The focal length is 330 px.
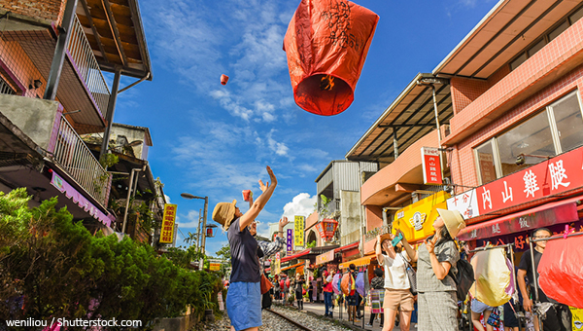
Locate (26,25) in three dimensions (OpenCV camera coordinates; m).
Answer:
(-5.87, -3.09, 7.30)

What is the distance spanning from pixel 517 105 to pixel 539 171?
258 centimetres

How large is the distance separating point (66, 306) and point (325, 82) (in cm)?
314

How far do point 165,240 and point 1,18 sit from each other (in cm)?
1313

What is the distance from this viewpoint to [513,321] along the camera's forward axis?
498 centimetres

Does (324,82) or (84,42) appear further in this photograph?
(84,42)

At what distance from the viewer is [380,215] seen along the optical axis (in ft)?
71.4

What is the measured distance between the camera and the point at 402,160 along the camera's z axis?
53.9ft

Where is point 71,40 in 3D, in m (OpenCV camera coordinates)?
(-5.81, -3.30, 8.69)

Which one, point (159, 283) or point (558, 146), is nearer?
point (159, 283)

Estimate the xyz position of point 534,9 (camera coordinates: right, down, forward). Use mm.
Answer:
(7274, -4661, 9836)

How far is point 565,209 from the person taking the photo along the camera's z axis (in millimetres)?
7148

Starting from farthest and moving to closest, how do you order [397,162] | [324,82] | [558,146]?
[397,162] > [558,146] > [324,82]

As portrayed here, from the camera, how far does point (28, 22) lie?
7277mm

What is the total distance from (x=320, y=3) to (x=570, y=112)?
9163 mm

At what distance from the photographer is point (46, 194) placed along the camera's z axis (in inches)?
308

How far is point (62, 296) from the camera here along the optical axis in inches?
111

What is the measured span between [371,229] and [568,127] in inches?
537

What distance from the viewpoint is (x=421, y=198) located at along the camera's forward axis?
18.1m

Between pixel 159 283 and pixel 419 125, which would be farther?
pixel 419 125

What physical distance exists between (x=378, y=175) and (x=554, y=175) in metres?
11.4

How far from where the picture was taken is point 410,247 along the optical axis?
4305 mm

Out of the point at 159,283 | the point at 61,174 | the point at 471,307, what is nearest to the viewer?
the point at 159,283
